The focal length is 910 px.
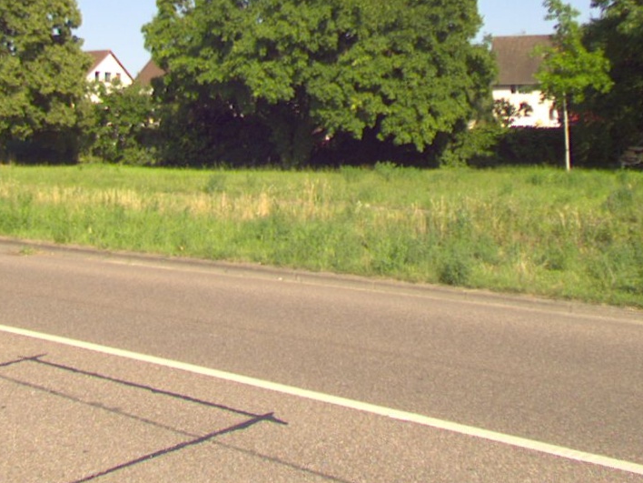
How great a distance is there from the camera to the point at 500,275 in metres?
9.75

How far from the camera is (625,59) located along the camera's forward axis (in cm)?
4008

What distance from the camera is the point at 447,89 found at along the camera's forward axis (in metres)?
37.4

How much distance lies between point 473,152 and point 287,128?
940 centimetres

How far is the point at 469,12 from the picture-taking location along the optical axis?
37.5 meters

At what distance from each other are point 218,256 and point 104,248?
6.54ft

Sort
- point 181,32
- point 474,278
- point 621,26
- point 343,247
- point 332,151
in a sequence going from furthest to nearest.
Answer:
point 332,151 → point 181,32 → point 621,26 → point 343,247 → point 474,278

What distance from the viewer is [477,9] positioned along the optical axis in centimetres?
4084

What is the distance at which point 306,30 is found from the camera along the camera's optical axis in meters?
34.2

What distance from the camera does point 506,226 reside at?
12636mm

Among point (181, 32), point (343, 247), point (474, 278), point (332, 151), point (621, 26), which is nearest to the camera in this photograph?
point (474, 278)

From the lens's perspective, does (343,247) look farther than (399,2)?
No

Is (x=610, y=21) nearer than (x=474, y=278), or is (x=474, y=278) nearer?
(x=474, y=278)

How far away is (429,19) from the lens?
37036 millimetres

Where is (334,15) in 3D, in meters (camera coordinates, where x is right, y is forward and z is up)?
(0.53, 34.90, 8.51)

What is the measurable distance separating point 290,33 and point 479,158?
15.1 meters

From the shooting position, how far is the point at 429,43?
121 ft

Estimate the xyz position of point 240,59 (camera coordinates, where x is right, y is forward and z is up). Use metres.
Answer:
(-3.23, 35.56, 7.01)

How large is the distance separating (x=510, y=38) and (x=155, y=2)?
45.5 m

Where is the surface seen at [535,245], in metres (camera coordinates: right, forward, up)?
(2.71, 12.23, -0.01)

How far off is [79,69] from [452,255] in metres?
40.1

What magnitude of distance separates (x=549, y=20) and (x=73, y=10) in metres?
26.4

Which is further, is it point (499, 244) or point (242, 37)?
point (242, 37)
